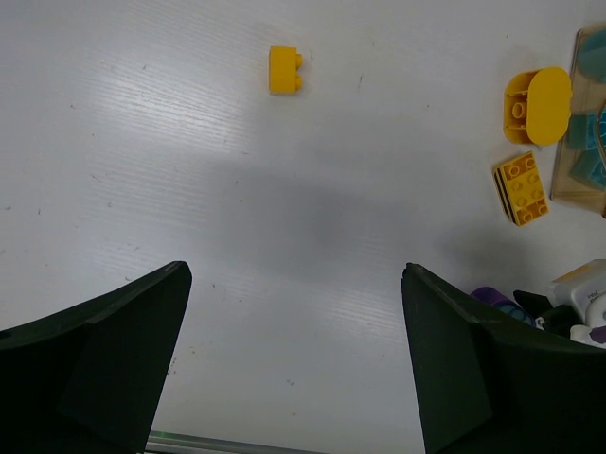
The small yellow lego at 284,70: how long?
approximately 32 millimetres

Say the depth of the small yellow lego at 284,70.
approximately 274 millimetres

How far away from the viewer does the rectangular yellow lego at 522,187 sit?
approximately 333 millimetres

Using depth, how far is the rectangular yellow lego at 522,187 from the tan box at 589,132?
approximately 75 millimetres

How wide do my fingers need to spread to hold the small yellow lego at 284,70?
approximately 22 millimetres

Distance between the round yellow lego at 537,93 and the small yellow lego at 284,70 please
approximately 208 millimetres

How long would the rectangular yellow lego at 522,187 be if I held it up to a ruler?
approximately 62 millimetres

